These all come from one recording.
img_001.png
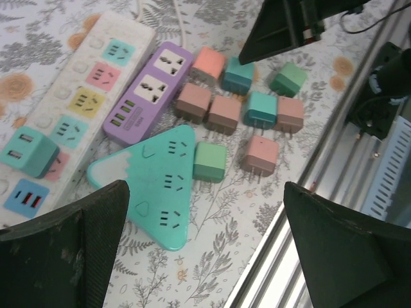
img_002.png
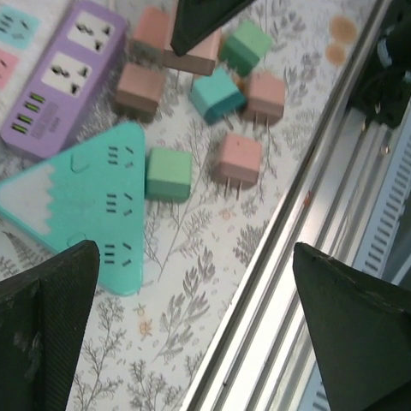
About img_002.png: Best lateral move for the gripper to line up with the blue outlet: left.
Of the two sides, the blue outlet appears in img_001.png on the left.
